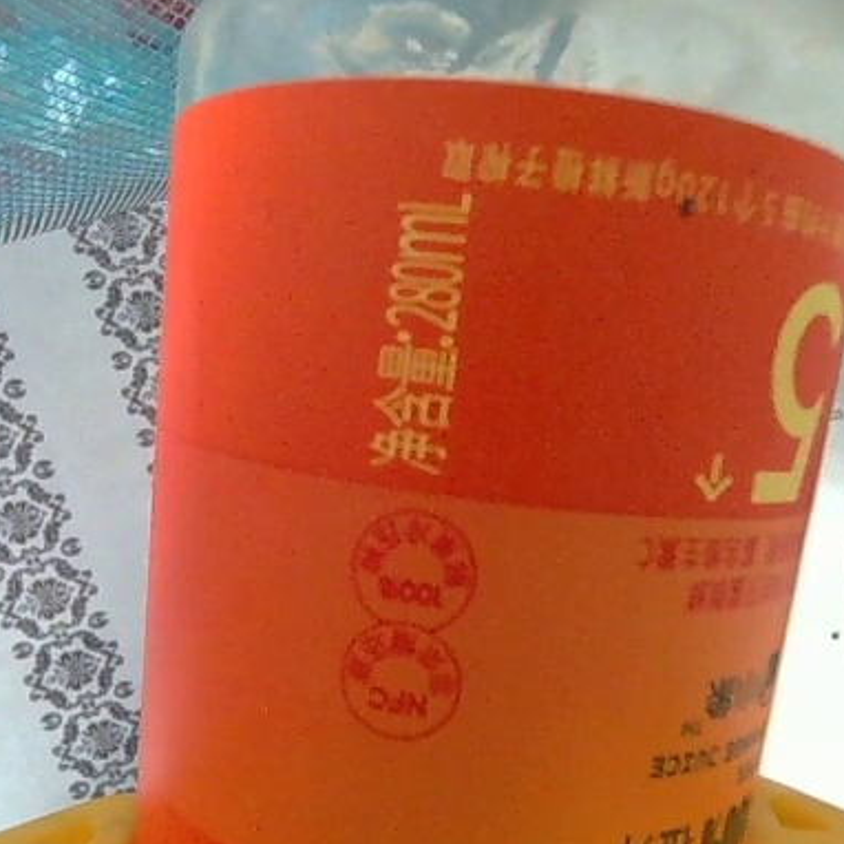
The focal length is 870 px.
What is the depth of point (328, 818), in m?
0.063
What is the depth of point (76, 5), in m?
0.188
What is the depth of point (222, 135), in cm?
6.4
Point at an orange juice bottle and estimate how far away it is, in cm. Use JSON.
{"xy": [518, 224], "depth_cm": 5.6}
